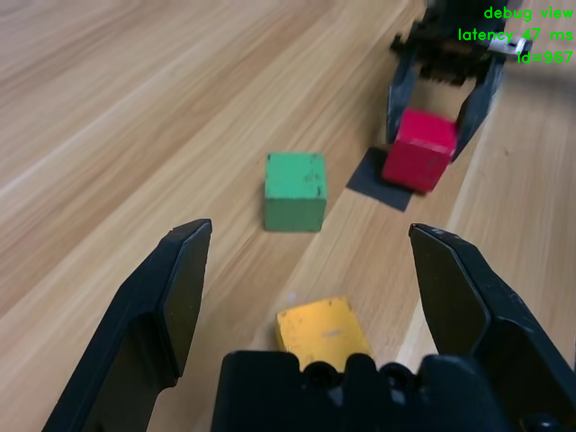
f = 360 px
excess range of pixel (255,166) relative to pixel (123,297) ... 20.6 centimetres.
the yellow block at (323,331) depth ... 17.0 centimetres.
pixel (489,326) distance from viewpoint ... 7.6 centimetres.
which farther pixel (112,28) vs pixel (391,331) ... Pixel (112,28).
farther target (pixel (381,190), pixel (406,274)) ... Pixel (381,190).
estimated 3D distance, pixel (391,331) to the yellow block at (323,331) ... 6.2 centimetres.
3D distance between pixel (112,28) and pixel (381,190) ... 36.2 centimetres.
